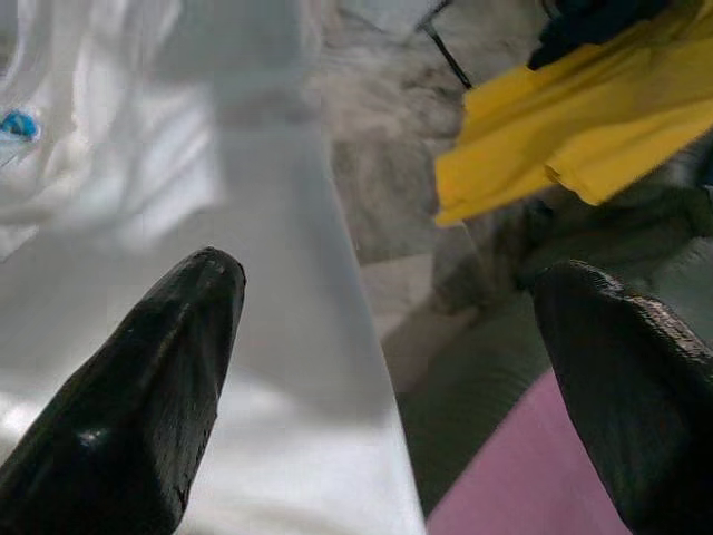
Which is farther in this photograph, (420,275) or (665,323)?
(420,275)

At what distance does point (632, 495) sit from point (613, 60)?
97.6 centimetres

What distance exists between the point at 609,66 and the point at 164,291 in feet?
3.257

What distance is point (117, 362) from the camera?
0.201 ft

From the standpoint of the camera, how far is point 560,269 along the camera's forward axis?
0.317 feet

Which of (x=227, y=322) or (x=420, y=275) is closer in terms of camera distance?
(x=227, y=322)

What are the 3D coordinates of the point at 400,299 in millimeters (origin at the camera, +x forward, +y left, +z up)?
(1054, -101, -84)

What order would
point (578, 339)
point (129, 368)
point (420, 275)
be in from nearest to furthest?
point (129, 368), point (578, 339), point (420, 275)

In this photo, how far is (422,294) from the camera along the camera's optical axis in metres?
1.091

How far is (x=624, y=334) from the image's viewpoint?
7.2 centimetres

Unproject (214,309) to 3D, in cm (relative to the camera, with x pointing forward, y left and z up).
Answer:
(8.3, 2.6, -0.8)

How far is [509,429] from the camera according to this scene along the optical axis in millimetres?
627

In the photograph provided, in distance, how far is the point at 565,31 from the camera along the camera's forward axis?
83.3 centimetres

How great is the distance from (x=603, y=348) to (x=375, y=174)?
3.405 feet

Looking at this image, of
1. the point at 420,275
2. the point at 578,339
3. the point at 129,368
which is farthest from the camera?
the point at 420,275

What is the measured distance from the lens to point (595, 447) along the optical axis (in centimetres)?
8.2

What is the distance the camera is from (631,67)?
0.810 metres

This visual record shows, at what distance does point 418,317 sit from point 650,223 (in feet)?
1.785

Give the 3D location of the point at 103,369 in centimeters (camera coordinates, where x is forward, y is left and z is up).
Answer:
(6.1, 3.4, -1.4)

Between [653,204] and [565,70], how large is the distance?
14.36 inches

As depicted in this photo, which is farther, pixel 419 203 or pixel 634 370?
pixel 419 203

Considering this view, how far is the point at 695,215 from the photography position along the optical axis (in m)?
0.904

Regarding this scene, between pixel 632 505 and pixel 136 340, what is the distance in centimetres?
8.1
